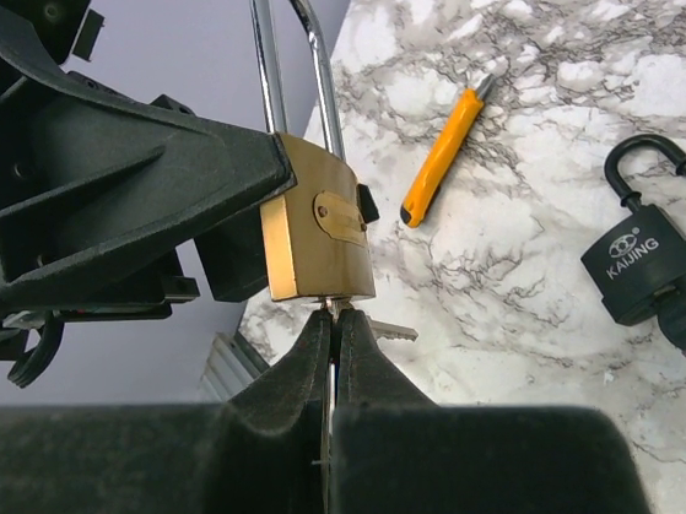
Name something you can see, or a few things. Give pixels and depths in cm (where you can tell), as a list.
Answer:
- brass padlock (317, 237): 13.1 cm
- spare key (390, 328)

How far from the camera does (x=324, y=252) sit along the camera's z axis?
13.3 centimetres

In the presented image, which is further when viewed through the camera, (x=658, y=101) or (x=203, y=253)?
(x=658, y=101)

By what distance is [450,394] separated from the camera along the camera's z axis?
1.224ft

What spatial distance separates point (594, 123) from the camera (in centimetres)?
32.5

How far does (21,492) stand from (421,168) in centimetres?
41.7

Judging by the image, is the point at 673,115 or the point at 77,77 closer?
the point at 77,77

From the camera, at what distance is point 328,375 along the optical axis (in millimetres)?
95

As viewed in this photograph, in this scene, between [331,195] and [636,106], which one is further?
[636,106]

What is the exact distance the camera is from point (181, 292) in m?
0.197

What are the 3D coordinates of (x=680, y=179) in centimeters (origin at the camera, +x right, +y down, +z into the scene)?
(20.0, -4.6, 27.4)

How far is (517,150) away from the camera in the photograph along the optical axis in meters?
0.373

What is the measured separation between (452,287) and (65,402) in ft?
1.806

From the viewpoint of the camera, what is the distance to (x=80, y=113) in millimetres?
143

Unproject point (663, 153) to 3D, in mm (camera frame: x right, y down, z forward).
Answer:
(196, -63, 284)

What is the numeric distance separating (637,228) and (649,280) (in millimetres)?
32

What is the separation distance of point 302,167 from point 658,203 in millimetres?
251

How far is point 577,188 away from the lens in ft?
1.068
